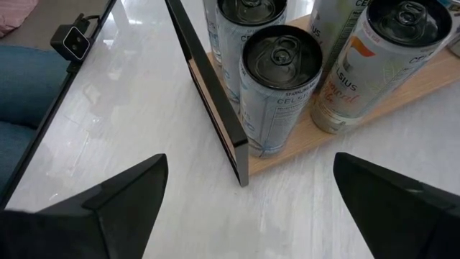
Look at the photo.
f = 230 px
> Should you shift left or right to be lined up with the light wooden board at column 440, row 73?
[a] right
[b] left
[a] right
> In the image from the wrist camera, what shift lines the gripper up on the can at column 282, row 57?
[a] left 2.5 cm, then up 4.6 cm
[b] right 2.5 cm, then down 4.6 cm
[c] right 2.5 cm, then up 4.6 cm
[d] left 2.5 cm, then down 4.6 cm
[c] right 2.5 cm, then up 4.6 cm
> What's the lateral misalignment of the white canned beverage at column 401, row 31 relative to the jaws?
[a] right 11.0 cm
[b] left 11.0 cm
[a] right 11.0 cm
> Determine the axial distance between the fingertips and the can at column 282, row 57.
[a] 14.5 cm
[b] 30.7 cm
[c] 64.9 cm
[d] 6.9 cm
[d] 6.9 cm
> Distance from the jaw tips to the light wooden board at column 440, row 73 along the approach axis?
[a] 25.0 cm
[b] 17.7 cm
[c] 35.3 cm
[a] 25.0 cm
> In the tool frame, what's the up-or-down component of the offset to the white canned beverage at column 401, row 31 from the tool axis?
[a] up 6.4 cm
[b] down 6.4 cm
[a] up 6.4 cm
